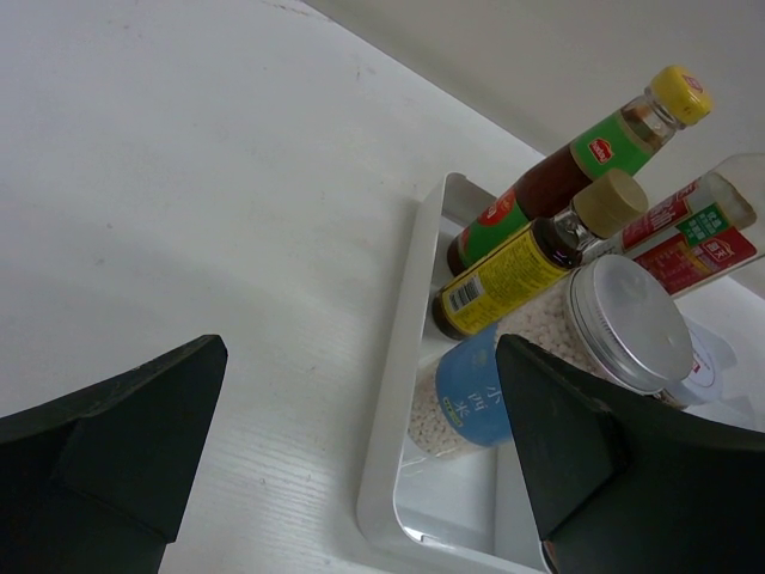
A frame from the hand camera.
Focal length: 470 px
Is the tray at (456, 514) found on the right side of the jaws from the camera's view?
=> yes
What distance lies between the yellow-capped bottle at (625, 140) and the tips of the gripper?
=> ~207 millimeters
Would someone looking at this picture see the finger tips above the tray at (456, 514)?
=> yes
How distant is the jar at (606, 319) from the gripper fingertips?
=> ~95 millimeters
